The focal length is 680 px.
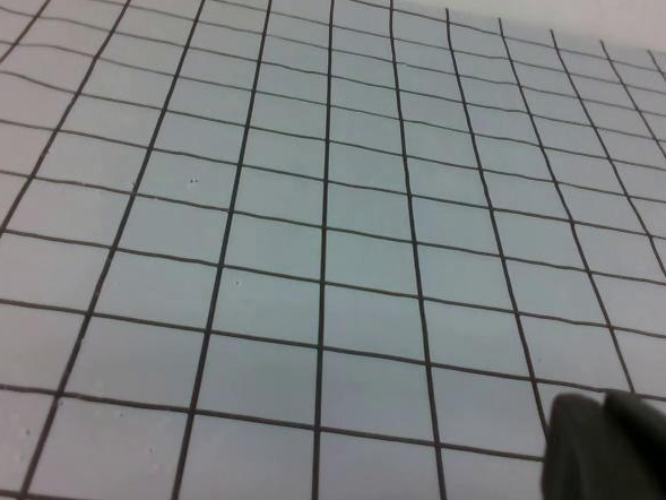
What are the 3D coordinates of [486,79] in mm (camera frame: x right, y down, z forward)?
(121, -134, 545)

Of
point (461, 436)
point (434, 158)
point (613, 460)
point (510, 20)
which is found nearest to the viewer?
point (613, 460)

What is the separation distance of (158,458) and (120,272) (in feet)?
0.312

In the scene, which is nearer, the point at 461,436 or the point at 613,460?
the point at 613,460

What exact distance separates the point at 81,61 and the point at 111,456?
26.5cm

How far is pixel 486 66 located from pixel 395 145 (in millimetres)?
163

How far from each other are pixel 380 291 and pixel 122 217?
0.440 feet

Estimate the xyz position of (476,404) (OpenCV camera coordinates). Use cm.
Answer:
(6.6, 7.1, 31.6)

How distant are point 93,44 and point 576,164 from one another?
334 millimetres

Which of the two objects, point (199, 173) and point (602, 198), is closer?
point (199, 173)

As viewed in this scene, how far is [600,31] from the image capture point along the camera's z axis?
25.95 inches

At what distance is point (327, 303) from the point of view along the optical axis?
335mm

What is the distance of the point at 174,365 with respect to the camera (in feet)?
0.945

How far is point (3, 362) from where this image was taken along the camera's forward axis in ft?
0.885

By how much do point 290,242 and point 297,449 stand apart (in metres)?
0.119

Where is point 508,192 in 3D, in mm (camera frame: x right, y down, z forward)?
(112, -37, 443)

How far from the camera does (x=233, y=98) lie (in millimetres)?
438

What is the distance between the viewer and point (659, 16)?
65.5cm

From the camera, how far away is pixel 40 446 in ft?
0.821

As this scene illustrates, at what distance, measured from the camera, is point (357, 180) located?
0.412 m

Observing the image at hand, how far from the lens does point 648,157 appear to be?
52.4cm

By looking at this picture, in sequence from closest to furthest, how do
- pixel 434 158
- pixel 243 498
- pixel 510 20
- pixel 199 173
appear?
pixel 243 498 → pixel 199 173 → pixel 434 158 → pixel 510 20

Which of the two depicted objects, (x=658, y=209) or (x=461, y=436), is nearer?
(x=461, y=436)
